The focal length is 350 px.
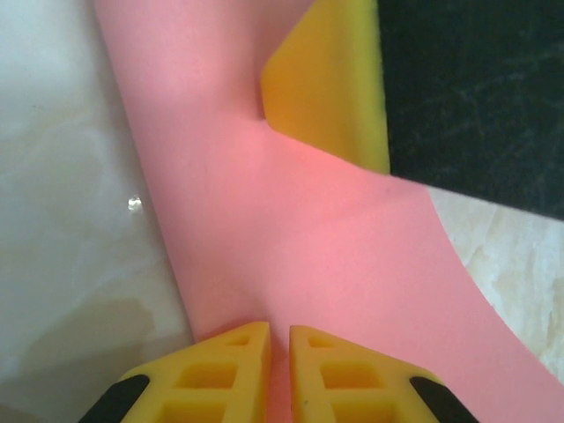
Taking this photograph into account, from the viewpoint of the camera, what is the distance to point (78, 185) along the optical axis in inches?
2.78

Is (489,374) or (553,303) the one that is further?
(553,303)

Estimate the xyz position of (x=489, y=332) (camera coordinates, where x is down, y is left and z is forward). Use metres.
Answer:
(0.055, -0.100, 0.161)

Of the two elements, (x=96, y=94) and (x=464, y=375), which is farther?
(x=464, y=375)

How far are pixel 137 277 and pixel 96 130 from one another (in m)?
0.03

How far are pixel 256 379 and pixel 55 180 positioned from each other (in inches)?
2.18

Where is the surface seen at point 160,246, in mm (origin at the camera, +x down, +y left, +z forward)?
(7, 27, 80)

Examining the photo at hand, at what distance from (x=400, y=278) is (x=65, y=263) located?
4.15 inches

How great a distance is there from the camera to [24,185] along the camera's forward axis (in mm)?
66

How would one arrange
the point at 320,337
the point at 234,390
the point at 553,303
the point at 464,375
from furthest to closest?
the point at 553,303 > the point at 464,375 > the point at 320,337 > the point at 234,390

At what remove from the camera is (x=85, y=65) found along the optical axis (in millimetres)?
70

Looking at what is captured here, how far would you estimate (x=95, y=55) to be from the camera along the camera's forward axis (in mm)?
71

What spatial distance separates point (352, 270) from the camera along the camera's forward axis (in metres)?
0.11

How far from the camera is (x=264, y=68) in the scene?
0.08 meters

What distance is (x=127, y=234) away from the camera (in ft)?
0.25

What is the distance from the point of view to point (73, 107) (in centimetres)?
6.9

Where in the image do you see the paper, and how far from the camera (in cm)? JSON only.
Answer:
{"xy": [290, 228], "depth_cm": 9.9}

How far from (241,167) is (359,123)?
4.3 centimetres
